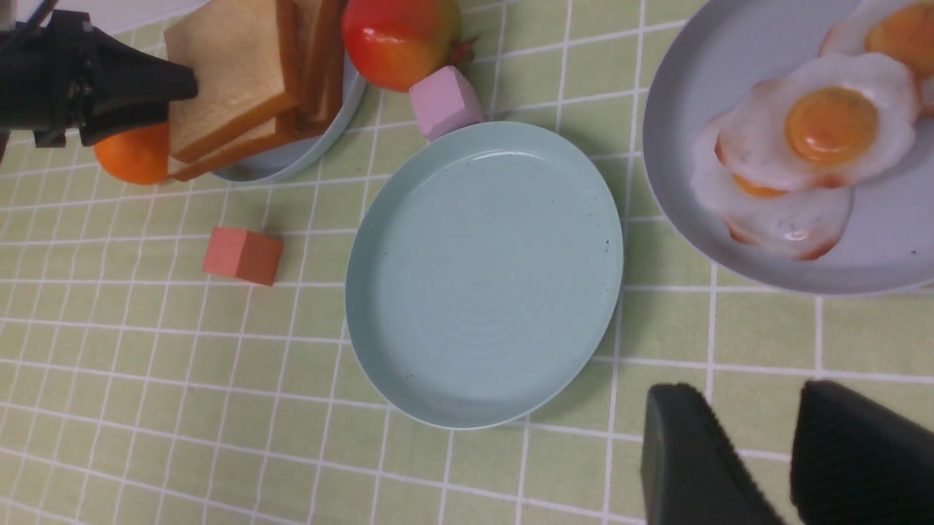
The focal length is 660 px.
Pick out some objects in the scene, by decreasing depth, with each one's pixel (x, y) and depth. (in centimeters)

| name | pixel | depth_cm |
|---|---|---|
| checkered green tablecloth | [174, 353] | 52.7 |
| gray plate | [281, 163] | 51.0 |
| bread slice | [318, 25] | 48.5 |
| red cube | [249, 256] | 47.3 |
| bread slice | [293, 125] | 47.1 |
| bread slice | [242, 55] | 46.8 |
| pink cube | [444, 102] | 41.1 |
| orange fruit | [393, 44] | 40.8 |
| light blue plate | [484, 275] | 40.5 |
| fried egg | [807, 224] | 31.9 |
| fried egg | [838, 120] | 30.9 |
| gray plate | [886, 245] | 30.5 |

